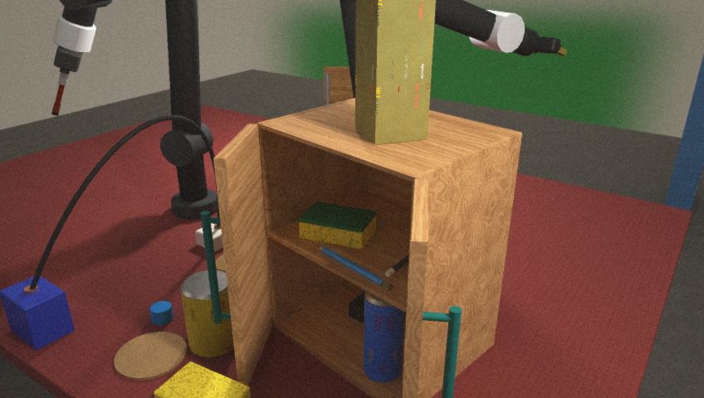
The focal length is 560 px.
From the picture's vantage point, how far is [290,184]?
2.676ft

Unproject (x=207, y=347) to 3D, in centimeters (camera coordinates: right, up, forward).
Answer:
(-20.9, -21.4, 80.4)

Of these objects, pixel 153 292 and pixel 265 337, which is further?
pixel 153 292

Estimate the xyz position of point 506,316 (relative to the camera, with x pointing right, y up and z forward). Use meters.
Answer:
(0.251, -0.192, 0.910)

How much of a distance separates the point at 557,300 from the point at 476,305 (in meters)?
0.263

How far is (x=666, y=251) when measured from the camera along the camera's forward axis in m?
1.102

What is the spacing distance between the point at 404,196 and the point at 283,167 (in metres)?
0.207

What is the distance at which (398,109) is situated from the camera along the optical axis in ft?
2.147

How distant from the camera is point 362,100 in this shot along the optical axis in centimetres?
68.4

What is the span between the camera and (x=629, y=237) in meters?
1.155

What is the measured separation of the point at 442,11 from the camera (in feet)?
3.654

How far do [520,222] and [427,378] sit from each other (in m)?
0.590

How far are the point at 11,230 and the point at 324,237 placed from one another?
793 mm

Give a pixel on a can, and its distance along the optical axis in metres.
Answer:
[382, 339], 0.728 metres

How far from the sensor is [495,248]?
0.750 meters

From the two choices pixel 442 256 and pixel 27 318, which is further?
pixel 27 318

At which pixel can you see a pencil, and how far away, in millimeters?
(357, 268), 709 millimeters

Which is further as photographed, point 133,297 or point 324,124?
point 133,297

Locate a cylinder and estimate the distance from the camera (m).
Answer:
(161, 313), 0.878 m

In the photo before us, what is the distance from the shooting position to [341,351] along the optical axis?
82.4 centimetres
